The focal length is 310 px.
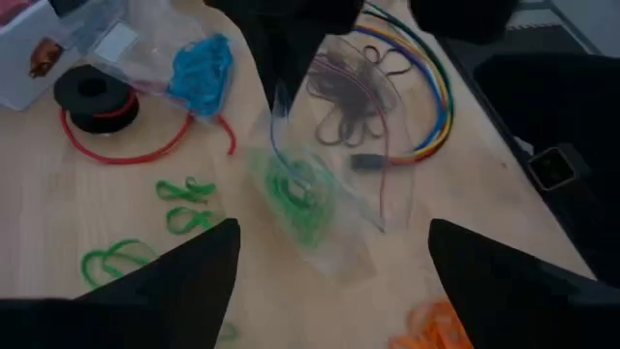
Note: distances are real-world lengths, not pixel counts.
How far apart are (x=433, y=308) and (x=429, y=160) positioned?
0.173 m

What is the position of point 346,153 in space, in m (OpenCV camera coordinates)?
(0.040, -0.028, 0.369)

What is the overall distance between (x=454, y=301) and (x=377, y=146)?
0.985 ft

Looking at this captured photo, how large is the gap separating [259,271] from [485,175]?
0.299 m

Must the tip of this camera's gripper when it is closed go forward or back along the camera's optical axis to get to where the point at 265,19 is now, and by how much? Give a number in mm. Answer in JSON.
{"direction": "forward", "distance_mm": 37}

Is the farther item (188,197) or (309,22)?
(188,197)

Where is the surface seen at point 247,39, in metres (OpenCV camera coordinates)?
(-0.033, -0.070, 0.159)

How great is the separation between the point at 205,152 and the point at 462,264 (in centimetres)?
30.0

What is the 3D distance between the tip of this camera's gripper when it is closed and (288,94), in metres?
0.099

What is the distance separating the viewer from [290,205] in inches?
12.80

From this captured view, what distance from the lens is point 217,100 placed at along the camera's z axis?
0.351m

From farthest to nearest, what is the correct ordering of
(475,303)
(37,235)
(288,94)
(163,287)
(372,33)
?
(372,33), (37,235), (288,94), (475,303), (163,287)

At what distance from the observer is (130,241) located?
28.4cm

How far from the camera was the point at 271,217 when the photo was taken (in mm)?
318

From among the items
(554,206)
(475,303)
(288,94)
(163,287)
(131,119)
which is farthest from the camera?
(554,206)

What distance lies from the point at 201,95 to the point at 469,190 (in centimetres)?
32.8

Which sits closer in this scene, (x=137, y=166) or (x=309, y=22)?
(x=309, y=22)

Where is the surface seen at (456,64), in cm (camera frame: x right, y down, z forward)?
(22.3, -17.4, 48.1)

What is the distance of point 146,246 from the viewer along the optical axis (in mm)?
285

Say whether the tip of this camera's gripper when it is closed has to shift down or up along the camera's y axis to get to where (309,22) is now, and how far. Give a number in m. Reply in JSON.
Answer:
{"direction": "up", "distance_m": 0.090}

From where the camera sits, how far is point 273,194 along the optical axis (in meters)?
0.329

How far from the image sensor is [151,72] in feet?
1.067

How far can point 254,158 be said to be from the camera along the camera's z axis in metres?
0.345

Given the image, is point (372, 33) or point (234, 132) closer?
point (234, 132)

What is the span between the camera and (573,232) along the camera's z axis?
36.9cm

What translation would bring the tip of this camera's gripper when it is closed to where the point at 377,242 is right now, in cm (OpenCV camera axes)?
(5.7, 4.9, 21.5)

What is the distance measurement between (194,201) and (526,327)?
295 mm
